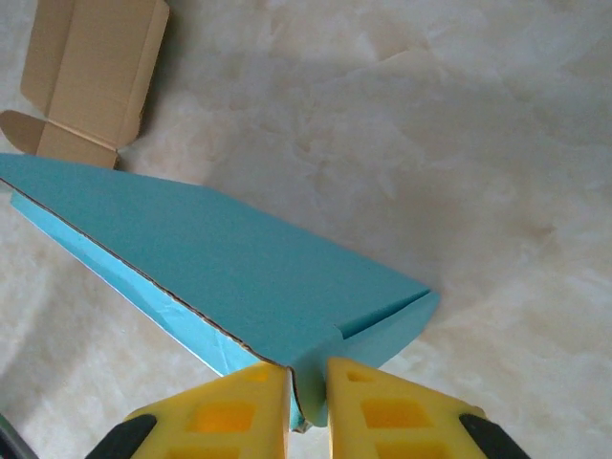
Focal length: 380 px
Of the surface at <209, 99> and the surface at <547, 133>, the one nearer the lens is the surface at <547, 133>.
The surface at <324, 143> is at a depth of twenty-six centimetres.
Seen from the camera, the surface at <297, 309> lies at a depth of twelve centimetres.
